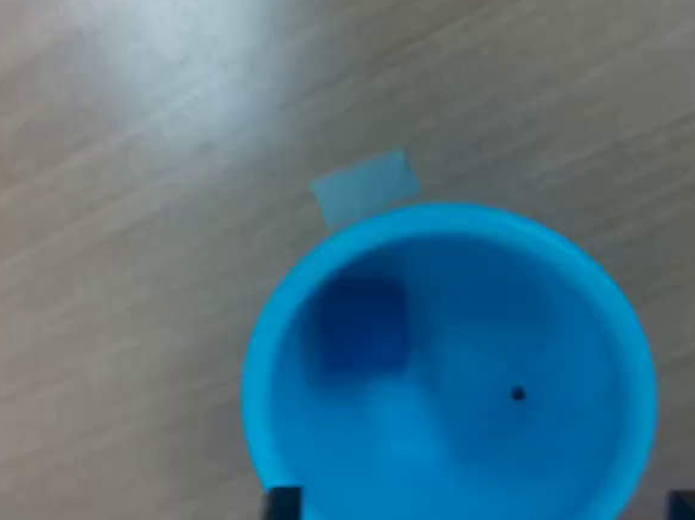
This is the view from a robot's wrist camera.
How far off is the spot at <526, 295> from whoever took this picture, in m? Leave out the unit. 0.239
How far is the spot at <127, 204> from where the picture was taken, in m? Leave out the unit. 0.255
Looking at this photo, what's the depth of the spot at <294, 451>, in m? Leave out the unit. 0.198
Can you tell how far the spot at <218, 282> is from the camera, in m? Leave out the unit. 0.257
How far does the camera sit from the spot at <414, 9>, in m? Leave out the unit. 0.239
does the camera sit more than 0.4 m from the spot at <604, 146> no
